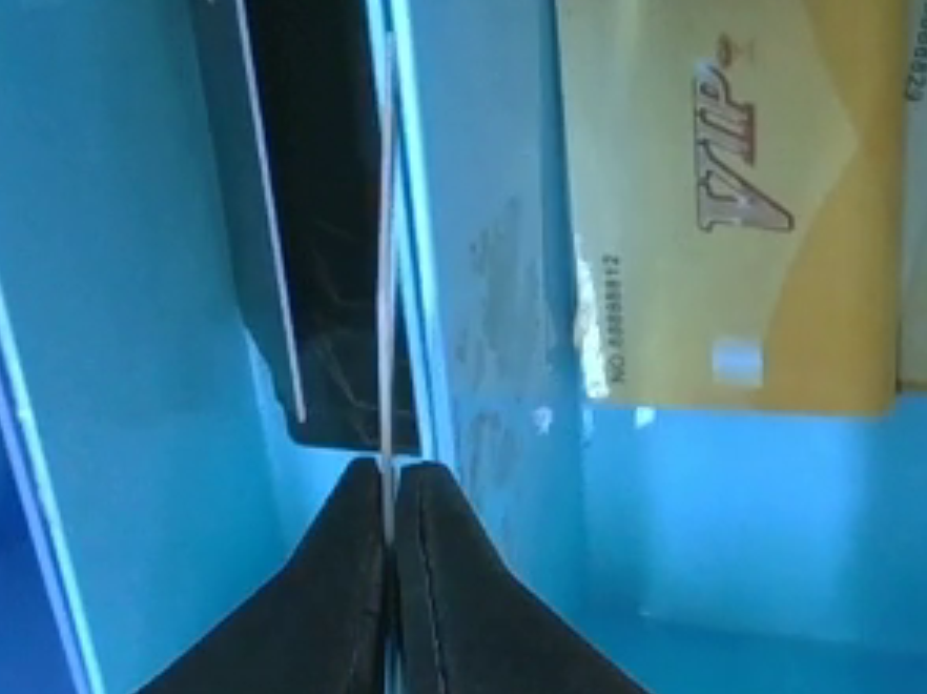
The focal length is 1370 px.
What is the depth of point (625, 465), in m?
0.266
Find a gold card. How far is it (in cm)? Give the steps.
Pixel: (733, 17)
Edge pixels: (569, 160), (900, 160)
Apparent span = 900 − 569 = 331 px
Real span ≈ 5.4 cm
Depth = focal length × real span ÷ apparent span = 1370 × 5.4 ÷ 331 = 22.4 cm
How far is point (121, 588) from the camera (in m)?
0.249
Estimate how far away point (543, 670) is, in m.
0.089
